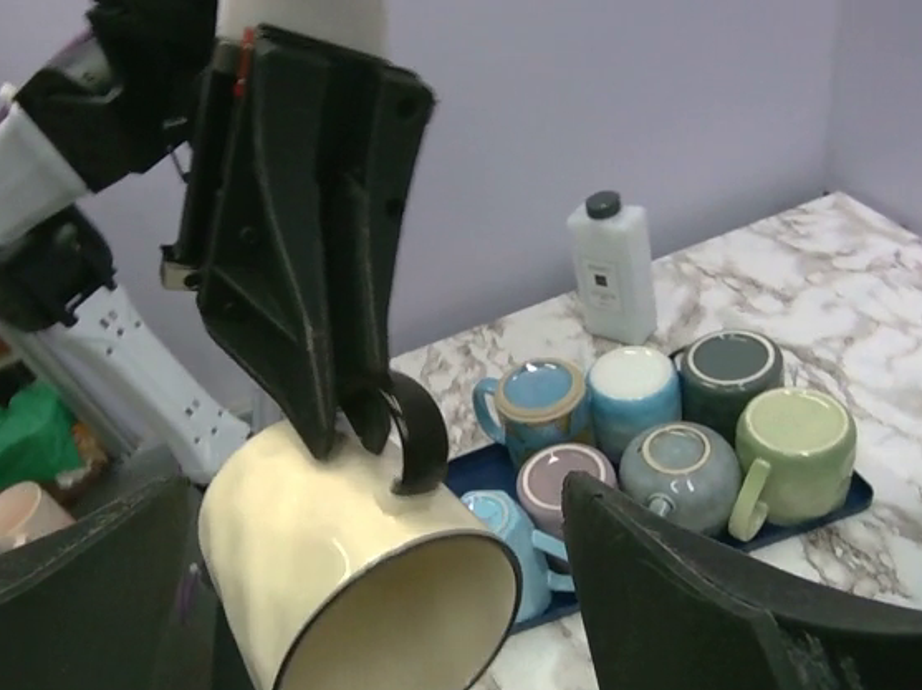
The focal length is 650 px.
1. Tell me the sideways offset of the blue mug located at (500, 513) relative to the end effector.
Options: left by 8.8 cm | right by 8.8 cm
right by 8.8 cm
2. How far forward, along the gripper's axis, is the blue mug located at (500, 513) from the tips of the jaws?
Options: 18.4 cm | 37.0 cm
18.4 cm
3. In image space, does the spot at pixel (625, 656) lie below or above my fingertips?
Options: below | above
below
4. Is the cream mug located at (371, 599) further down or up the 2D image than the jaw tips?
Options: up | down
down
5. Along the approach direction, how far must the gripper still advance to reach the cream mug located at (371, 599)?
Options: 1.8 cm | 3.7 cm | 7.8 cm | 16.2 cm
1.8 cm
